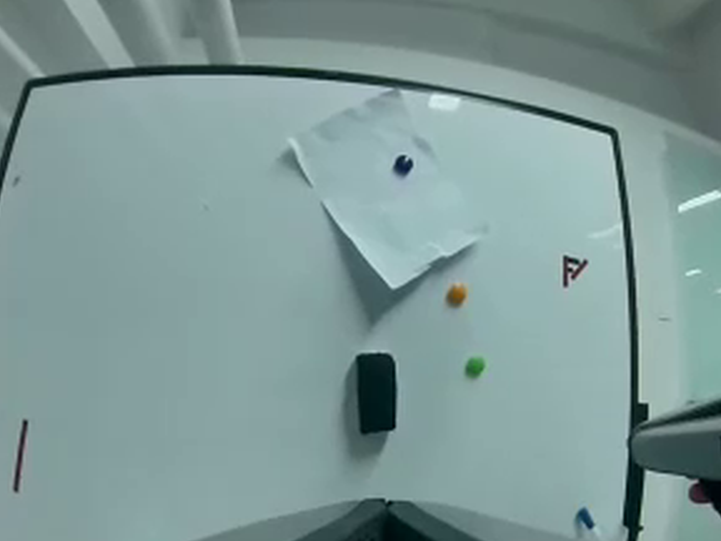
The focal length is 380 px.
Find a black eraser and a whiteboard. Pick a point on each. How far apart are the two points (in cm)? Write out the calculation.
Black eraser: pixel (374, 369), depth ≈ 53.3 cm
Whiteboard: pixel (173, 301), depth ≈ 52.1 cm
Difference across the image ≈ 31.5 cm
Depth difference = 53.3 - 52.1 = 1.2 cm
Total distance = sqrt(difference across the image^2 + depth difference^2) = sqrt(31.5^2 + 1.2^2) = 31.5 cm
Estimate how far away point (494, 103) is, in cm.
64.9
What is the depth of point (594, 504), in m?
0.616
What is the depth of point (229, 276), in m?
0.540
